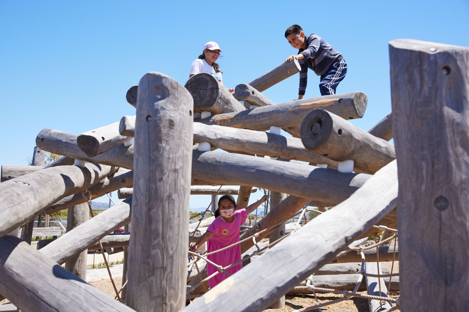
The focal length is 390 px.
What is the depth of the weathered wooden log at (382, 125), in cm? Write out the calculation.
Edge pixels: (389, 113), (389, 141)
Real size ≈ 31.2 cm
Size in pixels = 141 - 113 = 28 px
Depth = focal length · real size / size in pixels = 390 · 31.2 / 28 = 434.6 cm
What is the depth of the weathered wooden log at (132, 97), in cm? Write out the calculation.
Edge pixels: (136, 85), (134, 107)
Real size ≈ 22.4 cm
Size in pixels = √((136 - 134)² + (107 - 85)²) = 22 px
Depth = focal length · real size / size in pixels = 390 · 22.4 / 22 = 397.1 cm
